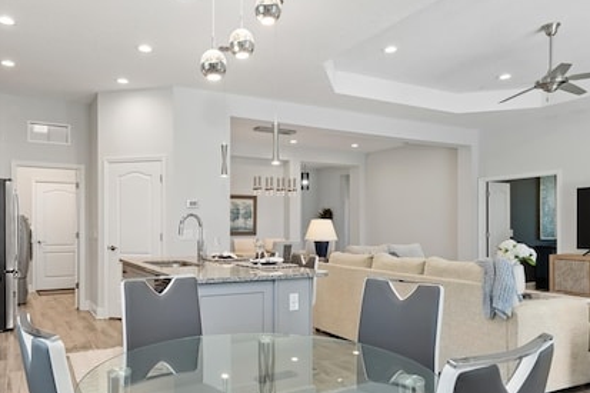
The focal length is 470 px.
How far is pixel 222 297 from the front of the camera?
3.00 m

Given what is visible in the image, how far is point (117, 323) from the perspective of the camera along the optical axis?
18.0 feet

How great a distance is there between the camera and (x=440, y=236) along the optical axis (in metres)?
9.24

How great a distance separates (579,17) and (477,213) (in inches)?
169

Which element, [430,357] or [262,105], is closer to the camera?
[430,357]

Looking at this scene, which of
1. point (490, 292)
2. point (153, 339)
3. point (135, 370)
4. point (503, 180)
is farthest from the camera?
point (503, 180)

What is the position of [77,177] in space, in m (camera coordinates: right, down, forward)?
(-3.08, -0.26, 6.45)

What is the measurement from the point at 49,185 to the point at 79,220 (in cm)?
236

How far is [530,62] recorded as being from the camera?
5.84 meters

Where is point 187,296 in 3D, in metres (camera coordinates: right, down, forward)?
(-0.56, 0.52, 2.39)

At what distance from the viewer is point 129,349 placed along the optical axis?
2.11 m

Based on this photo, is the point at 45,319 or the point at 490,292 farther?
the point at 45,319

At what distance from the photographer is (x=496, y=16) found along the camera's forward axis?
14.8 ft

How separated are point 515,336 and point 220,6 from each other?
321 centimetres

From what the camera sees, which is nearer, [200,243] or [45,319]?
[200,243]

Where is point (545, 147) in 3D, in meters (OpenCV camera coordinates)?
(3.83, -0.72, 7.83)

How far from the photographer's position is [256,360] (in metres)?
1.98

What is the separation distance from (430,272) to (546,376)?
3177mm

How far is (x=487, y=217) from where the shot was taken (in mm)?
8537

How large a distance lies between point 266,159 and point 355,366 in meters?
8.57

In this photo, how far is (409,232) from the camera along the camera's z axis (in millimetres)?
9796

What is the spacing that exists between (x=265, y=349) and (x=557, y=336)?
7.84 feet

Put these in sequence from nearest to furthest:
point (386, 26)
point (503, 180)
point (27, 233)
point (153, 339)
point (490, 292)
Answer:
point (153, 339), point (490, 292), point (386, 26), point (27, 233), point (503, 180)
